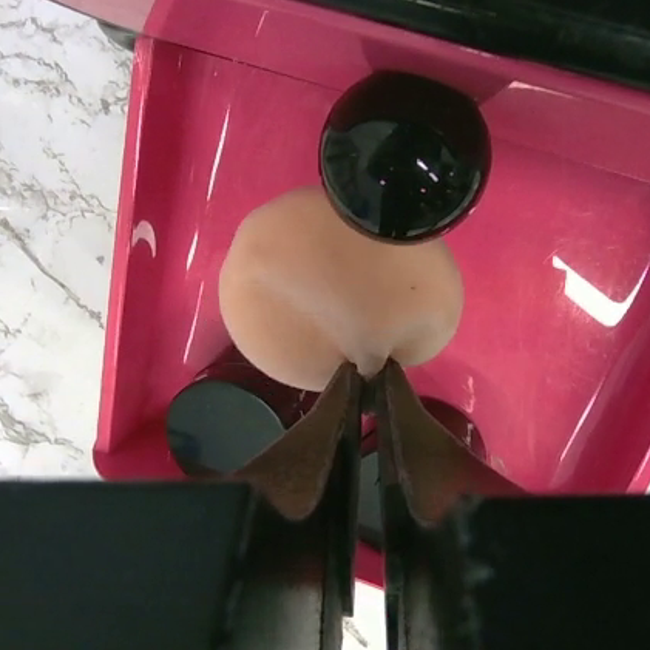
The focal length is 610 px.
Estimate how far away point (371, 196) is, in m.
0.103
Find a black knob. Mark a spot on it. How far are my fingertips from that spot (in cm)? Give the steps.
Where the fingertips would meet: pixel (369, 375), depth ~ 14.9 cm
Black knob: pixel (406, 142), depth ~ 9.7 cm
Ahead = object depth - fingertip depth = 9.7 - 14.9 = -5.2 cm
Right of the fingertips ~ 0.7 cm
Down from the fingertips ~ -4.4 cm
Straight-line distance = sqrt(ahead**2 + right**2 + down**2) = sqrt((-5.2)**2 + 0.7**2 + (-4.4)**2) = 6.8 cm
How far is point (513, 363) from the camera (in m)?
0.206
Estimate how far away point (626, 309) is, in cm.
18.8
